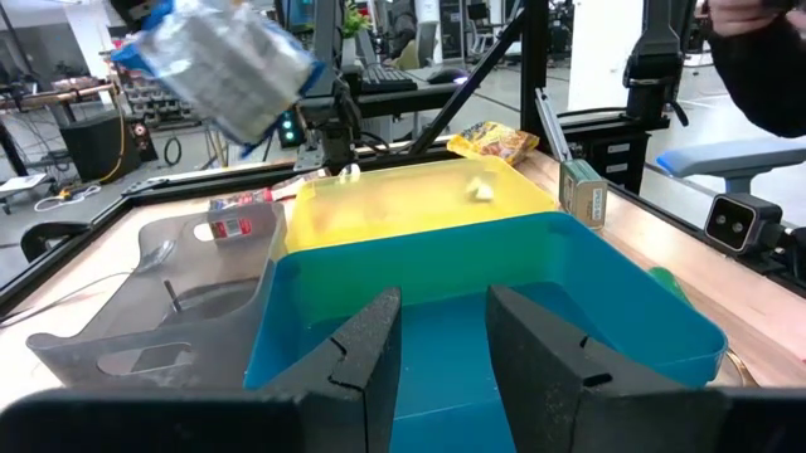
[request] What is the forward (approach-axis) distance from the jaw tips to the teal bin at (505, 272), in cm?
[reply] 24.5 cm
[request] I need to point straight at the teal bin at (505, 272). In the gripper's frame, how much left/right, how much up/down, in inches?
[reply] right: 3.2 in, down: 4.3 in
